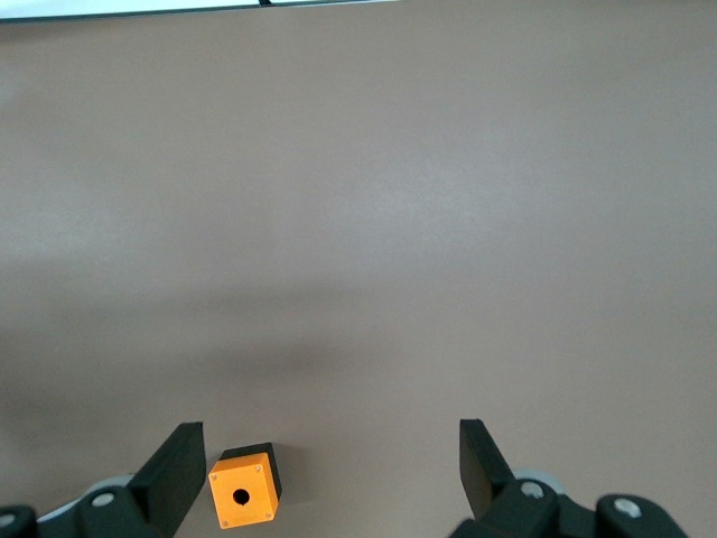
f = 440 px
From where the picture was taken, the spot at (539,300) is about 603 millimeters away.
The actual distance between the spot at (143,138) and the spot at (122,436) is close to 423 millimeters.
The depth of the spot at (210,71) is 581 millimeters.
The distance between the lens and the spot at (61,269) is 600 millimeters.
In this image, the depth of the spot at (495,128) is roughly 586 millimeters.
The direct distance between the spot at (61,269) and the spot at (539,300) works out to 670 millimeters.
